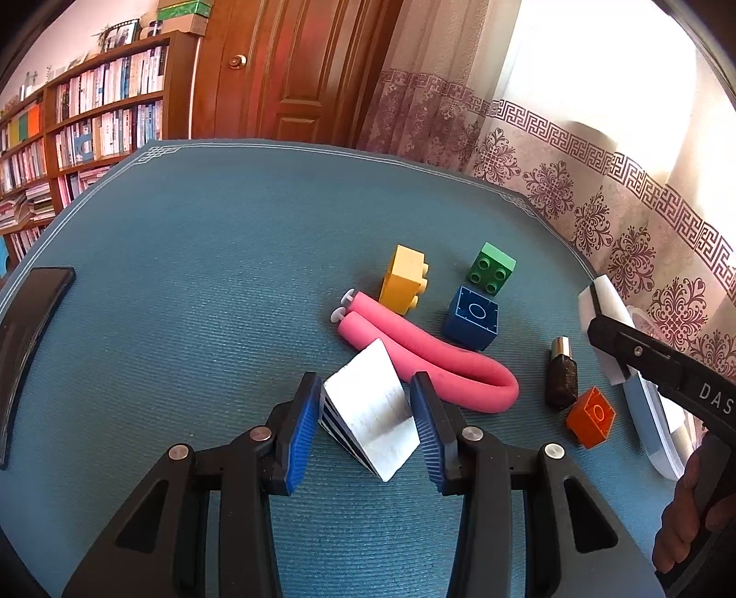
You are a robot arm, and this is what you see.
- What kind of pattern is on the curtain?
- It has a band of angular, maze-like lines with dark red floral motifs below it.
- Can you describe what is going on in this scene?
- A black gripper is closing around a white and black block on a blue table, while a hand holds another gripper at the right. Several coloured toy bricks, a bent pink foam roller and a small dark bottle lie nearby. Behind the table are a bookshelf, a wooden door and a curtained window.
- How far does the camera sit from the bent pink foam roller seen at (428, 357)?
- 15.5 cm
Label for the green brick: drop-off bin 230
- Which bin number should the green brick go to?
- The green brick should go to bin 230.
- Is the camera closer to the spot at (575, 326) than to the spot at (251, 338)? Answer yes or no.
- No
- How far from the camera would you say the small dark bottle seen at (562, 380) is?
- 15.3 cm
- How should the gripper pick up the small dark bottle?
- Grip it gently around its body and keep it upright, in case it is breakable or holds liquid.
